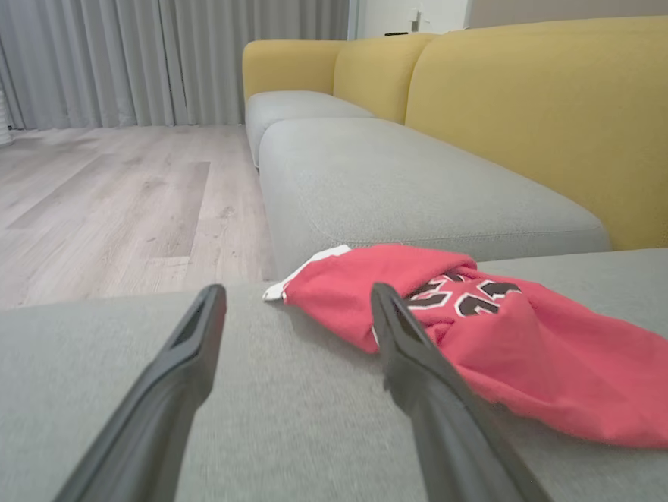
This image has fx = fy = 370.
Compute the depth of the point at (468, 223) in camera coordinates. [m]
0.63 metres
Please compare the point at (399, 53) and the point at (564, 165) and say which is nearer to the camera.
the point at (564, 165)
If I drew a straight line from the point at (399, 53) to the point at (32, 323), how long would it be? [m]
1.68 metres
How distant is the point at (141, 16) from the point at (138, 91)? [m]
0.57 metres
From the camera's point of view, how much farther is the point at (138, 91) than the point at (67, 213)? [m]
1.62 metres
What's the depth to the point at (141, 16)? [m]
2.82 metres
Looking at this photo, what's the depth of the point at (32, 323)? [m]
0.31 metres
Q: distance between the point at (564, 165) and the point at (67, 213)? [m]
1.68 metres
